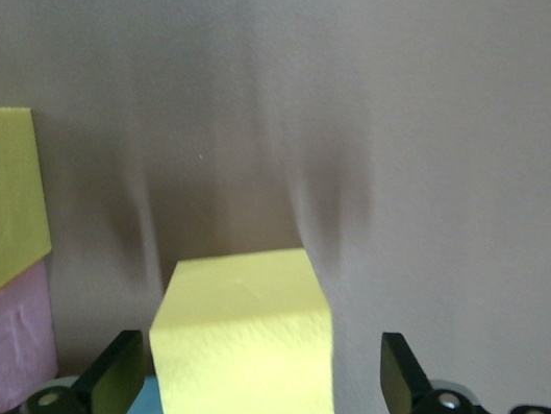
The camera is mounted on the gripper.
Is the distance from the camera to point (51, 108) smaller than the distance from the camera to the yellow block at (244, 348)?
no
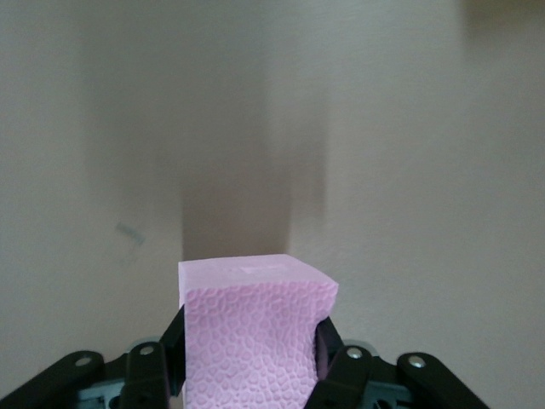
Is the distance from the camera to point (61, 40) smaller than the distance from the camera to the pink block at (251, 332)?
no
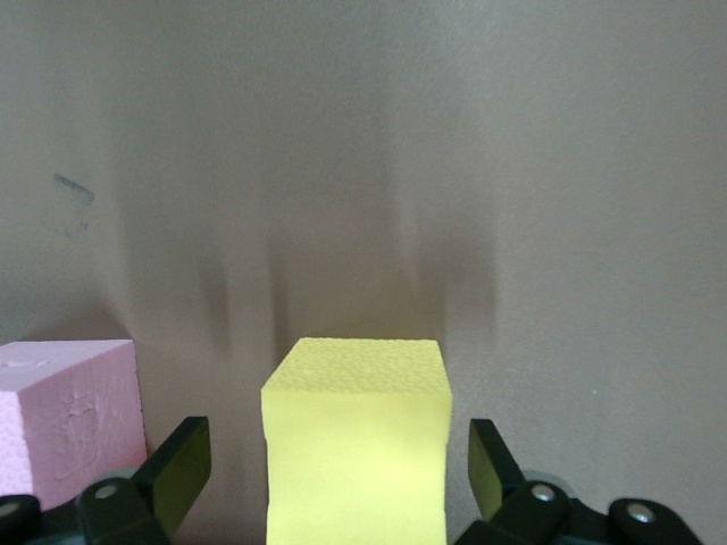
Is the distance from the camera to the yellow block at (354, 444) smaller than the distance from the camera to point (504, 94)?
yes
